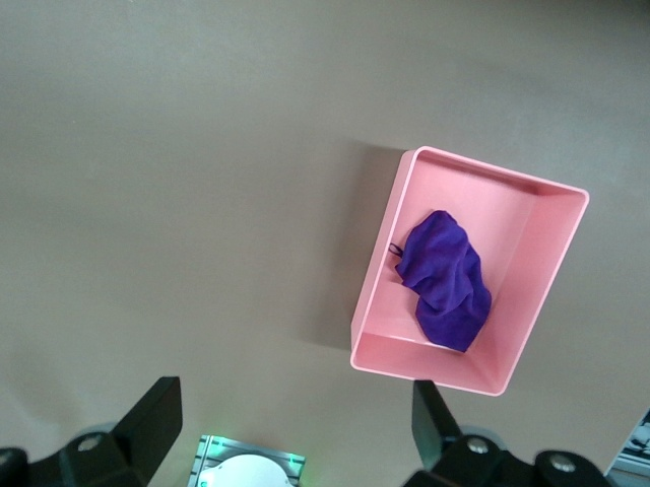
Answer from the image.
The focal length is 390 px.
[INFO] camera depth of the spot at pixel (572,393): 71 cm
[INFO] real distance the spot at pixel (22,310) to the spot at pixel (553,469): 76 cm
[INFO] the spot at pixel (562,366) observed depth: 69 cm
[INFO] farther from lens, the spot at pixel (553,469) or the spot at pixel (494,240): the spot at pixel (494,240)
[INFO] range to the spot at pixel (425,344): 67 cm
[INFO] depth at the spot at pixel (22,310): 63 cm
